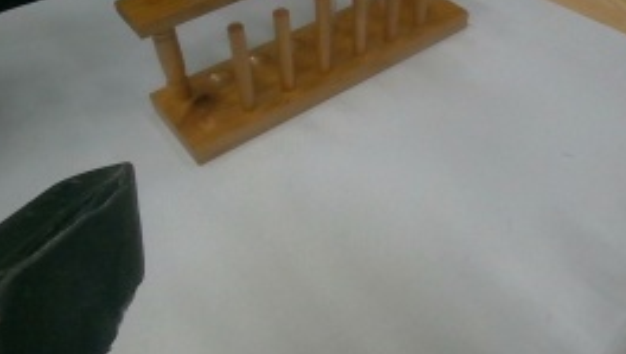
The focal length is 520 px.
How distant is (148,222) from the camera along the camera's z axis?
294 mm

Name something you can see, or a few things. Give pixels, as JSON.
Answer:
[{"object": "wooden rack", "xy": [311, 22]}]

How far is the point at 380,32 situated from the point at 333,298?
208mm

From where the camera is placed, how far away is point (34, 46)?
0.423 metres

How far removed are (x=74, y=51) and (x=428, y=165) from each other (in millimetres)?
295

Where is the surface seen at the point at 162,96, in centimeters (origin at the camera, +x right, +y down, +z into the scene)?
(-9.9, -5.4, 34.4)

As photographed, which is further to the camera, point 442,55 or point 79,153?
point 442,55

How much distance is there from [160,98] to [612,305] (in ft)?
0.940

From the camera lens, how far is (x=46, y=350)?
6.4cm

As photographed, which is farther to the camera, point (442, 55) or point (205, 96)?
point (442, 55)

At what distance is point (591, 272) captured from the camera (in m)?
0.254

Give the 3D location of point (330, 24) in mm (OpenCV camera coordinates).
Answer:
(12, -96, 323)

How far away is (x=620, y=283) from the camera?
248mm

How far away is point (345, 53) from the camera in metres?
0.361

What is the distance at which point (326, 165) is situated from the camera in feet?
1.031

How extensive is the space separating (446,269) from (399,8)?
0.618 ft

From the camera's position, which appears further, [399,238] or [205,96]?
[205,96]

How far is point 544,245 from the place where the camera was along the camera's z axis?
267 mm
